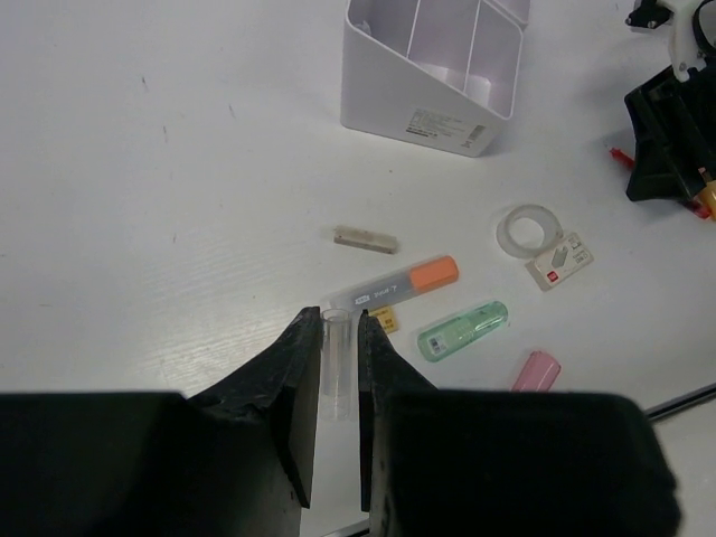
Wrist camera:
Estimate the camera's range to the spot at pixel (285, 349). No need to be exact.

Maybe 0.11 meters.

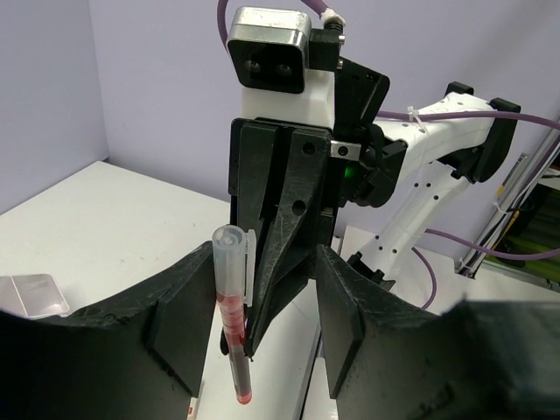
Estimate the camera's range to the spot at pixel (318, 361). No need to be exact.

Maybe 0.57 meters.

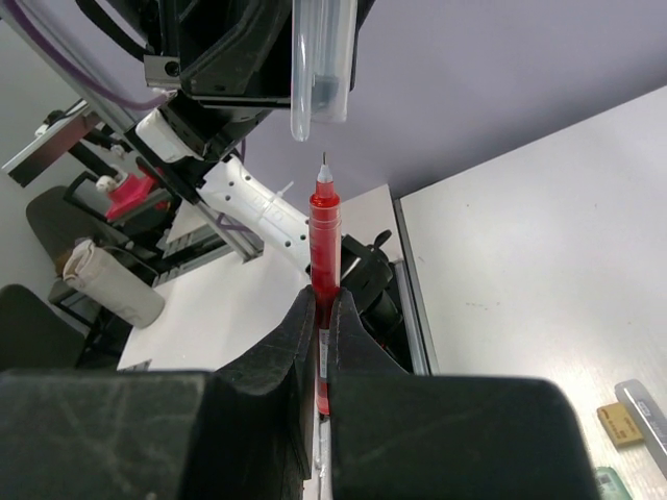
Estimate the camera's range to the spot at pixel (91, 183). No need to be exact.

Maybe 1.86 meters.

